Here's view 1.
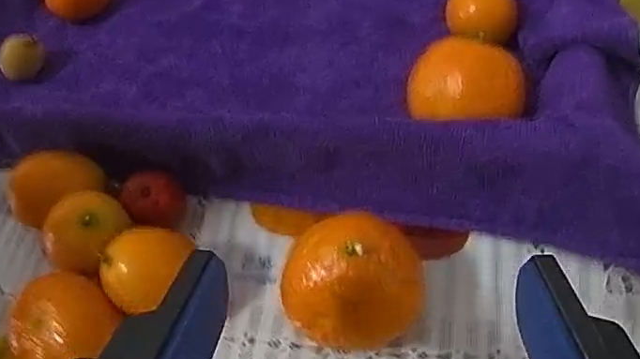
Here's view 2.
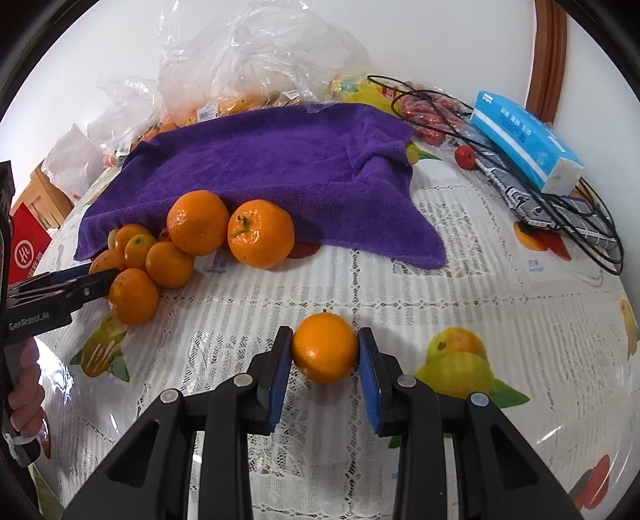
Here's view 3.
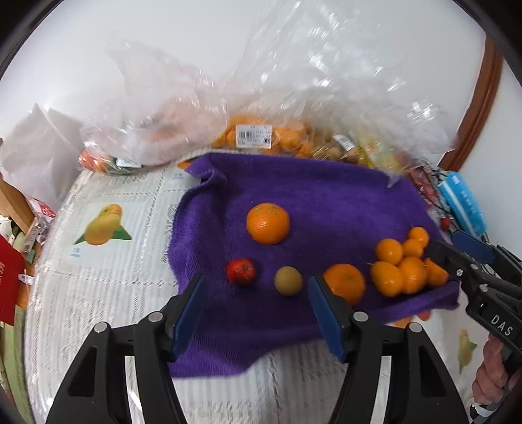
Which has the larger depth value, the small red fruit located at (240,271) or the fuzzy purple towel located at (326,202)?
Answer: the fuzzy purple towel
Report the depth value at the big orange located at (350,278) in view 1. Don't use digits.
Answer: fifteen centimetres
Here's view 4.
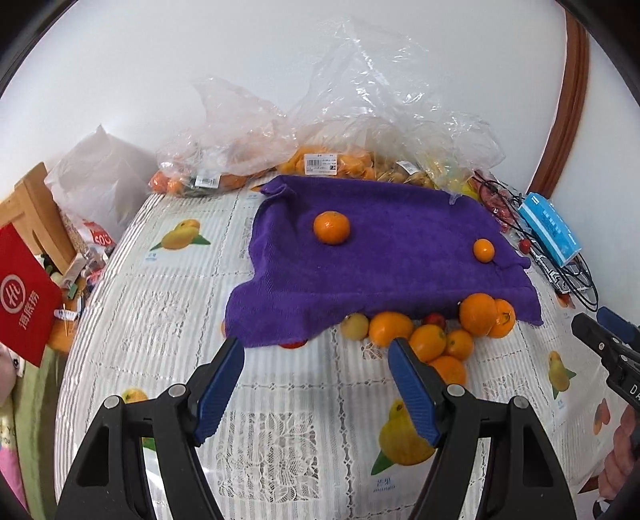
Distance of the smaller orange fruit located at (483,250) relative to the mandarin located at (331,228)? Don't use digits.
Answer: twenty-one centimetres
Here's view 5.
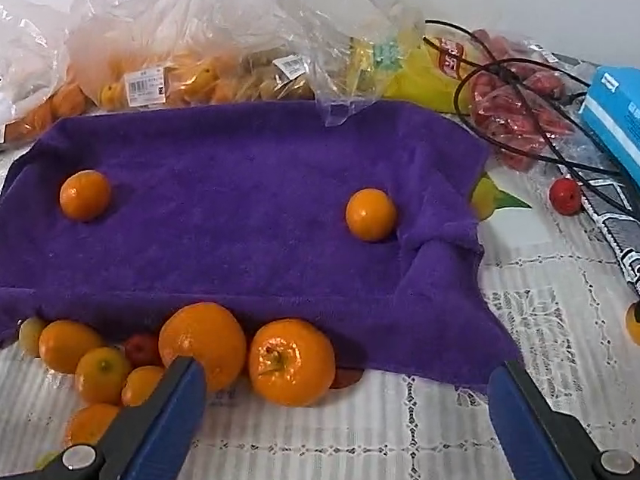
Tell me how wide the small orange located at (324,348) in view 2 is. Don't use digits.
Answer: three centimetres
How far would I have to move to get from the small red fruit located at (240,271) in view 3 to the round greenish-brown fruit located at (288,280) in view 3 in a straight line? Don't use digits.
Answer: four centimetres
